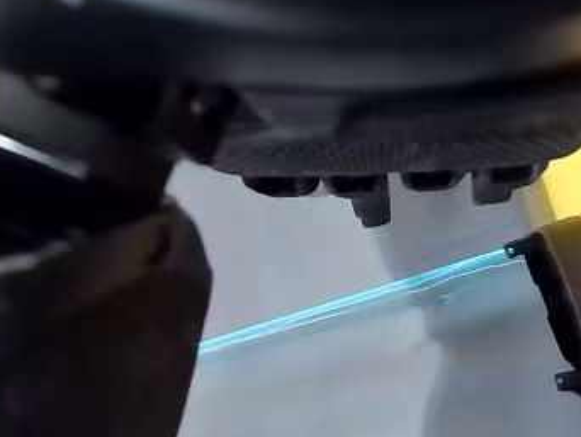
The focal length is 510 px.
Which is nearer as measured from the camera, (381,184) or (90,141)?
(90,141)

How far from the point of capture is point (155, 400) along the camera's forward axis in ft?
0.216

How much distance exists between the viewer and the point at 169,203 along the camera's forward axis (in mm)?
68

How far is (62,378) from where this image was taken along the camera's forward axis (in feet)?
0.172

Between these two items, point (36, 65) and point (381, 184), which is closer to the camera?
point (36, 65)

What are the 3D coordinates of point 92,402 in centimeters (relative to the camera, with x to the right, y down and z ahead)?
(-2.2, 2.0, 5.7)

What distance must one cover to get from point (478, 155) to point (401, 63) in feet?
0.082

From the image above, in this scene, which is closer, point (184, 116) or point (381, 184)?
point (184, 116)

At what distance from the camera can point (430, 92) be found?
5.9cm

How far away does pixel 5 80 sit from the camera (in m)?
0.062

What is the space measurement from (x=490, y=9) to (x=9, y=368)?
2.19 inches

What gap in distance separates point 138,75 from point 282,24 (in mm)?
17

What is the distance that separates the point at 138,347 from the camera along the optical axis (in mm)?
61

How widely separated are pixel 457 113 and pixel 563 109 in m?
0.012

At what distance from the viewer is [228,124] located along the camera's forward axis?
0.223ft

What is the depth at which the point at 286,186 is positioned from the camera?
0.360 feet

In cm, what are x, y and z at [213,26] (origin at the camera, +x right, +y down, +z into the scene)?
(-0.7, -1.8, 5.3)

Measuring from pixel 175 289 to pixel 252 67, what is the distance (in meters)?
0.029

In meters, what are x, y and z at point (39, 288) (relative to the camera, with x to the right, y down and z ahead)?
(-0.023, 0.007, 0.049)

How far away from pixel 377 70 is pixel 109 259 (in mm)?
35

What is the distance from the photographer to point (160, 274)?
64mm
